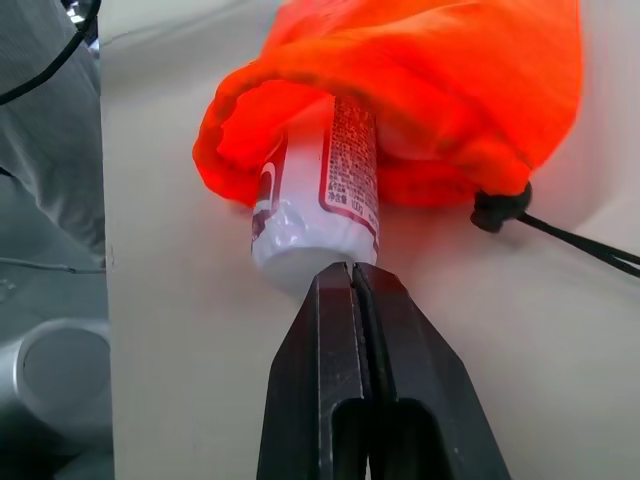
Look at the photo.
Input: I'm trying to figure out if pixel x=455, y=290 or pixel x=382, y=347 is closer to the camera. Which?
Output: pixel x=382, y=347
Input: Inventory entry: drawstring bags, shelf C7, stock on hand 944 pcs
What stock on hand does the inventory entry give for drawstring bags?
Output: 944 pcs
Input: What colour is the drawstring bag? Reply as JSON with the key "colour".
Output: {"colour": "orange"}
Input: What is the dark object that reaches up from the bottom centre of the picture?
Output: It is a black gripper with two tapered jaws.
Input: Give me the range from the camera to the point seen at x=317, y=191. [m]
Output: 0.108
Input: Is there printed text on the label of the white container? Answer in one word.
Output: Yes
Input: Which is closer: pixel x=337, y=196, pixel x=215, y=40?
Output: pixel x=337, y=196
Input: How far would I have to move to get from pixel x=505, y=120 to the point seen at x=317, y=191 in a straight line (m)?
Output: 0.054
